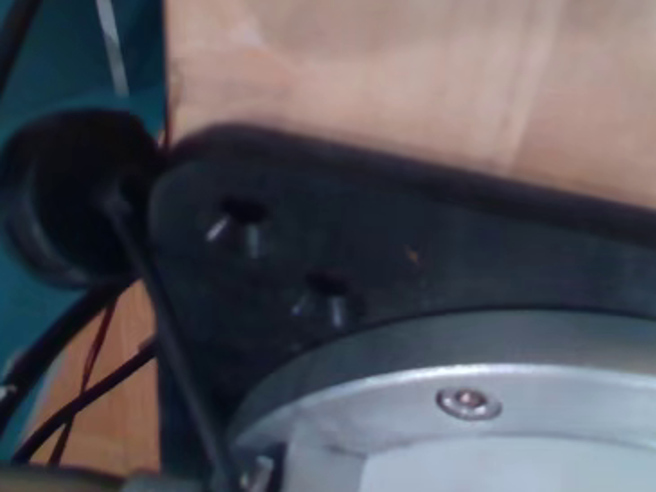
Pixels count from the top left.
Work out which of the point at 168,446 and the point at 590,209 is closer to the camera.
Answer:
the point at 590,209
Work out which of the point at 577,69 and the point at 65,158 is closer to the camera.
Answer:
the point at 577,69
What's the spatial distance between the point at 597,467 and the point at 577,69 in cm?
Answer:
5.4 cm
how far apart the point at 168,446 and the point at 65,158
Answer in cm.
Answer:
6.7 cm
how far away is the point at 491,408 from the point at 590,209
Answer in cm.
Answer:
3.1 cm
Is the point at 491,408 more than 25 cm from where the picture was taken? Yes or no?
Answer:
no
